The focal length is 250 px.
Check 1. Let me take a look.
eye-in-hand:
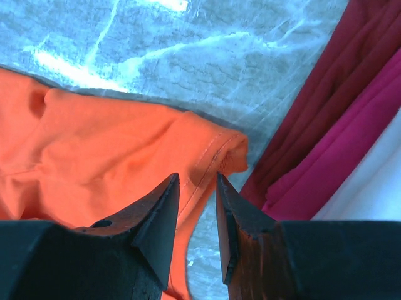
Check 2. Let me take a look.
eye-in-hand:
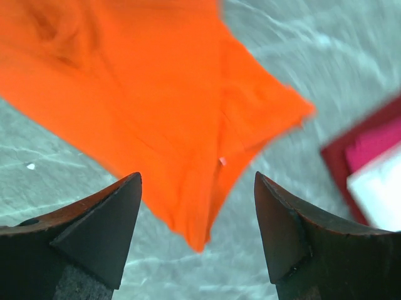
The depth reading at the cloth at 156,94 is 258 mm.
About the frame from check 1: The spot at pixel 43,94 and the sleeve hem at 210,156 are 130 mm apart.
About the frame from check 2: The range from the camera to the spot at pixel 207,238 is 300 mm.
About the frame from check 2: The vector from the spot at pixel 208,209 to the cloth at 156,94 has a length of 136 mm.
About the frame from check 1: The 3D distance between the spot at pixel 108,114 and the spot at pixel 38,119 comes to 54 mm.
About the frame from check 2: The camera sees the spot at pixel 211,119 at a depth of 267 mm.
